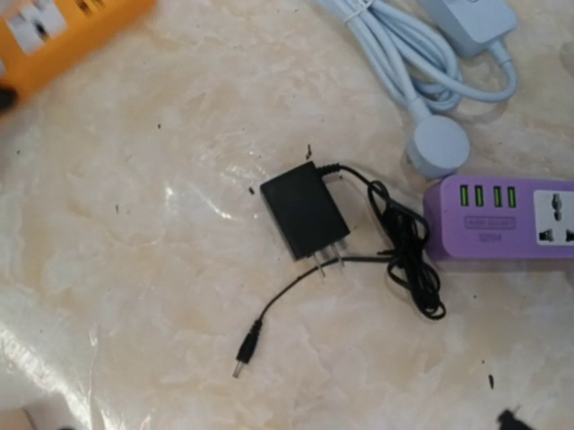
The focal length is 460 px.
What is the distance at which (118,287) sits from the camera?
10.68 inches

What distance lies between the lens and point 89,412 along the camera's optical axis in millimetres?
257

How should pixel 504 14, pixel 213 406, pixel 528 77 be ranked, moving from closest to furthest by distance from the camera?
1. pixel 213 406
2. pixel 504 14
3. pixel 528 77

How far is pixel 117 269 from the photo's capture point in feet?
0.90

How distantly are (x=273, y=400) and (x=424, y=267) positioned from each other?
0.12 metres

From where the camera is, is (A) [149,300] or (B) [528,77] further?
(B) [528,77]

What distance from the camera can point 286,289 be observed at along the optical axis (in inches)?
10.77

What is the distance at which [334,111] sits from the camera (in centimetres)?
29.4

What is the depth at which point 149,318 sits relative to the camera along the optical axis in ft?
0.88

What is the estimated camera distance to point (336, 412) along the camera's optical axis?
0.860 feet

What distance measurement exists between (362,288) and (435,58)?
0.501ft

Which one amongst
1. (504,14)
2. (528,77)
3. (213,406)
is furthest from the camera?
(528,77)

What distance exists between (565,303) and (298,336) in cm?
18.2

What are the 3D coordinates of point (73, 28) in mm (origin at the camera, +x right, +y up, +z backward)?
(-137, 123, -272)

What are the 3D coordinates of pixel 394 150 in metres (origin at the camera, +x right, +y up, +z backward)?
(0.072, 0.042, -0.291)

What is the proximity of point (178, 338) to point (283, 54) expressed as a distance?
0.646 feet

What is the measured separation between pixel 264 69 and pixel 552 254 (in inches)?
8.57

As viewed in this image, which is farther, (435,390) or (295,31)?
(295,31)

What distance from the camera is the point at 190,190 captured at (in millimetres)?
283

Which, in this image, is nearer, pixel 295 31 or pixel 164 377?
pixel 164 377

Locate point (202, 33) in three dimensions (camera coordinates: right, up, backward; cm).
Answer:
(-5.6, 12.6, -30.2)

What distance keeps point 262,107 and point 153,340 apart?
16.3cm

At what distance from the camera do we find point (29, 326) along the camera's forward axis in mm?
265
